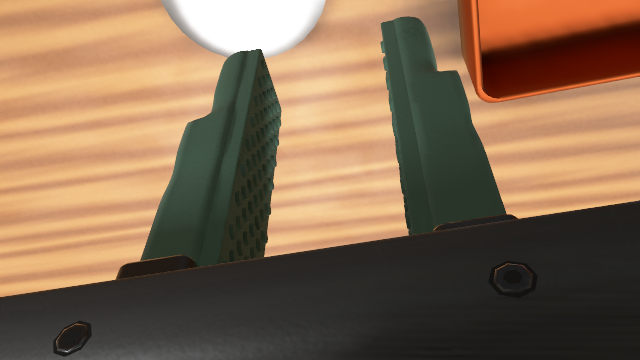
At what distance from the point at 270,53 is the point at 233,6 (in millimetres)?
24

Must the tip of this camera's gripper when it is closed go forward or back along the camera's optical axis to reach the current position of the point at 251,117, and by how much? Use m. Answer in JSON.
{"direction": "back", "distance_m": 0.026}

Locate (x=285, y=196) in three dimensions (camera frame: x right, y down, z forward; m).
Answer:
(-0.018, 0.008, 0.294)

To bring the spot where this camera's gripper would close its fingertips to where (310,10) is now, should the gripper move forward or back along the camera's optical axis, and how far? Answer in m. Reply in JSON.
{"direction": "forward", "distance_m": 0.072}

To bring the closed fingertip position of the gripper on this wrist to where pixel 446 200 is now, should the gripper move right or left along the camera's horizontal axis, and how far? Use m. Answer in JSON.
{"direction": "right", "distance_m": 0.017}

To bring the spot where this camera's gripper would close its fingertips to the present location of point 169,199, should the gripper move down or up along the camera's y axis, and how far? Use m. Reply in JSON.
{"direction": "down", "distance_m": 0.033}

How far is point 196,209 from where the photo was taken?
0.328 feet

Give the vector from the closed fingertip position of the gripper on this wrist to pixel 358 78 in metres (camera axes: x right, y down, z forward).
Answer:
(0.015, -0.015, 0.099)

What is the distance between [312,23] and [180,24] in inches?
2.08

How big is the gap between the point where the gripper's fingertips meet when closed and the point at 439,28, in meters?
0.101

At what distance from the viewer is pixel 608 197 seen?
0.291m

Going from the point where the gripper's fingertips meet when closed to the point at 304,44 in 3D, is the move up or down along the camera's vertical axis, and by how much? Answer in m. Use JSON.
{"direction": "up", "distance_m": 0.027}

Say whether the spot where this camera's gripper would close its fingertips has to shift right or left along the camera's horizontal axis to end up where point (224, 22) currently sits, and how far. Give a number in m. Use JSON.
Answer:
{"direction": "left", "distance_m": 0.040}

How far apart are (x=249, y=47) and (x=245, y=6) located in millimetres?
17

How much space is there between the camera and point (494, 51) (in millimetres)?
235

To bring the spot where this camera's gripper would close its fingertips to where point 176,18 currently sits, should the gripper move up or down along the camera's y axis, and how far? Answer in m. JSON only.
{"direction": "up", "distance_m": 0.035}

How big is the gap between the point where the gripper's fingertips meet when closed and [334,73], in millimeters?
99

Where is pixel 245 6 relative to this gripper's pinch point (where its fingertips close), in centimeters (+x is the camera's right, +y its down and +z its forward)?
(-3.1, -3.8, 7.2)

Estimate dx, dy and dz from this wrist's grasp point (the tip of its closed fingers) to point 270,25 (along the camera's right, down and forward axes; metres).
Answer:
(-0.022, -0.032, 0.077)

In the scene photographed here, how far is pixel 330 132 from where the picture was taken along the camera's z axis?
0.268 metres
